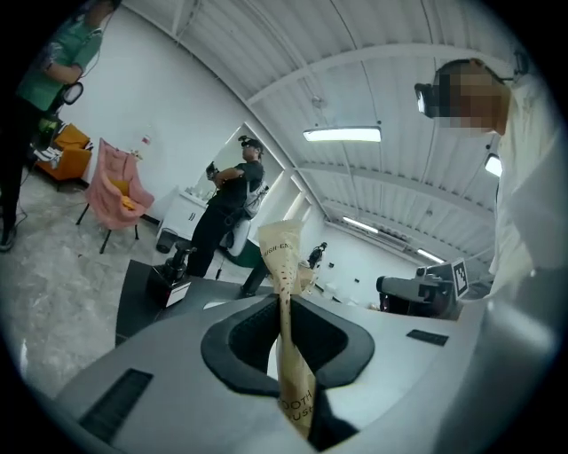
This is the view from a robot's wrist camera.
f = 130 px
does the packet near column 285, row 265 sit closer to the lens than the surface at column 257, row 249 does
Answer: yes
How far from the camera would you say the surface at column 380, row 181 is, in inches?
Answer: 79.8 in
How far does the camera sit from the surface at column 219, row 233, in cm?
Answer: 110.9 cm
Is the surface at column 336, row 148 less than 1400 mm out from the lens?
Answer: no
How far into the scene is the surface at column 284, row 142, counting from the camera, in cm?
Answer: 277.8 cm
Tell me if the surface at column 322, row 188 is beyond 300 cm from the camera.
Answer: yes
